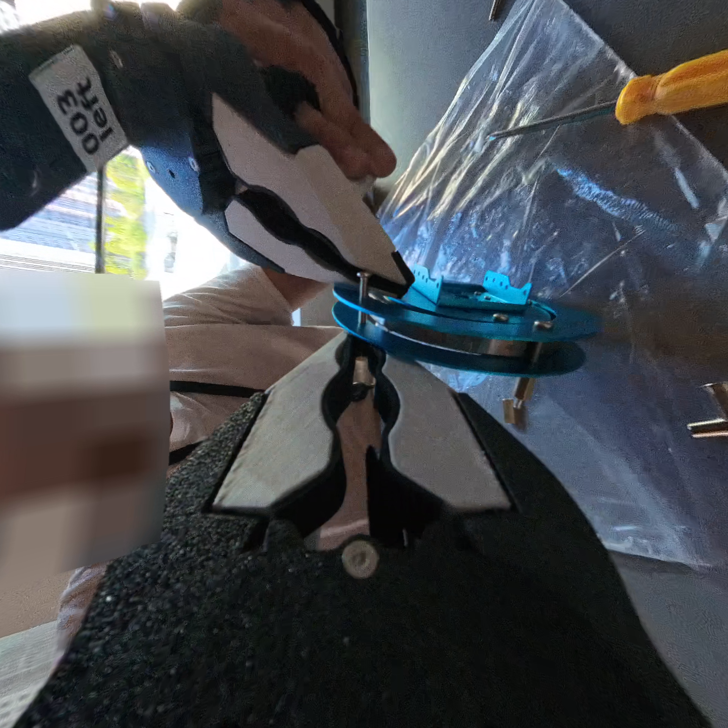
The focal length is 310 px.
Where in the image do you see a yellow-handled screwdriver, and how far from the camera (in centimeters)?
(669, 90), 12.5 centimeters

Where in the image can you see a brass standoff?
(363,376)

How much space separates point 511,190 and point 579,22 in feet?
0.271

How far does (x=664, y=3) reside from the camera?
0.137 meters

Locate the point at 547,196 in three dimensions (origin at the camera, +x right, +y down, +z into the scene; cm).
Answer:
(10.6, -9.7, 17.7)

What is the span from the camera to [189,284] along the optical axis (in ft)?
7.122

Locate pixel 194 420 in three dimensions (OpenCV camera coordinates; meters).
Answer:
(-0.188, 0.063, 0.340)

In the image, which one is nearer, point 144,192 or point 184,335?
point 184,335

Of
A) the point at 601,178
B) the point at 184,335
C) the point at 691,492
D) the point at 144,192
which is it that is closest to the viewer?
the point at 691,492

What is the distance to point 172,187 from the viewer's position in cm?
16.4

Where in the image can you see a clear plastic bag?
(590, 236)

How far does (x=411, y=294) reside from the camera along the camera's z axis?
14.1 cm

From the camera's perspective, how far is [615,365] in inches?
5.84

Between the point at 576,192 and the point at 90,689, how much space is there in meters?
0.237

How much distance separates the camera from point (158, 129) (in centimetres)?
14.0

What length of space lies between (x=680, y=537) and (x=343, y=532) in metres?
0.284

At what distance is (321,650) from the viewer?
1.65 inches

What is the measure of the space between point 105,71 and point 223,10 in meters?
0.058

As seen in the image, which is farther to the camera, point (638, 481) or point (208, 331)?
point (208, 331)

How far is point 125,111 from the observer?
14.4 cm
